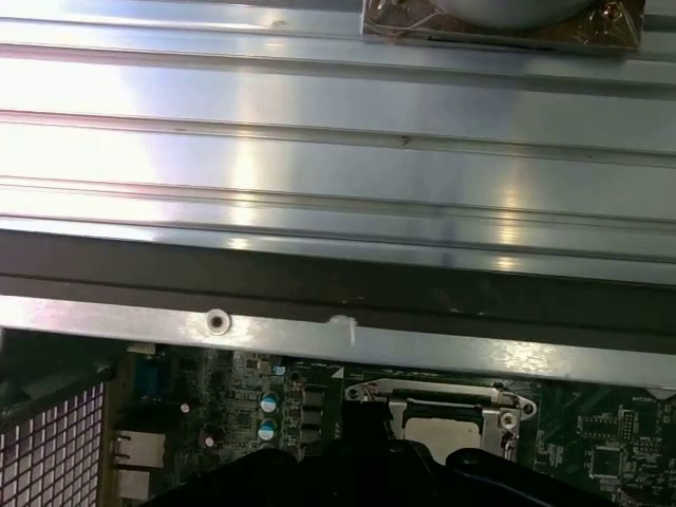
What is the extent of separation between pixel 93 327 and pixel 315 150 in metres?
0.196

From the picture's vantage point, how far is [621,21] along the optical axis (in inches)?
9.45

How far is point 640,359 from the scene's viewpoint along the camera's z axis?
3.00 inches

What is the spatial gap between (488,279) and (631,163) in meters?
0.238

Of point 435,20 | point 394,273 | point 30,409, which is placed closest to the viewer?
point 394,273

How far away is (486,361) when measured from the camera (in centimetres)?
7.7

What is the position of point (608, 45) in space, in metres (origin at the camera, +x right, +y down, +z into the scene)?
(0.158, -0.124, 0.239)

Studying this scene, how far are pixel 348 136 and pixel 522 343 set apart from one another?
0.660 ft

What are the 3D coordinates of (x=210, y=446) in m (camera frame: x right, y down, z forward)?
(-0.067, 0.099, 0.221)

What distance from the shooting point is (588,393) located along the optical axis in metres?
0.227

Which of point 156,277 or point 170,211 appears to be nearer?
point 156,277

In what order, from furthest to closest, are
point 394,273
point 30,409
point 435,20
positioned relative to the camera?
point 435,20 → point 30,409 → point 394,273

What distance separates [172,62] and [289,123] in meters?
0.079

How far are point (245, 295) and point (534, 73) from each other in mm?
250

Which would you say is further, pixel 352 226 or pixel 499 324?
pixel 352 226

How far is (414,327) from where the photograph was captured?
7.7cm

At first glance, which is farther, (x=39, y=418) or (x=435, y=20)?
(x=435, y=20)

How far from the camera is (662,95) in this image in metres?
0.247

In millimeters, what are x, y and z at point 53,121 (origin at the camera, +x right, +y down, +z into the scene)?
(-169, -82, 248)

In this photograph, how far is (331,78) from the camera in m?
0.252

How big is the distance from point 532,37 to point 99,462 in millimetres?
322

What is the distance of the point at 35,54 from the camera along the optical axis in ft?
0.794

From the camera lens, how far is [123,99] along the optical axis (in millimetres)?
246
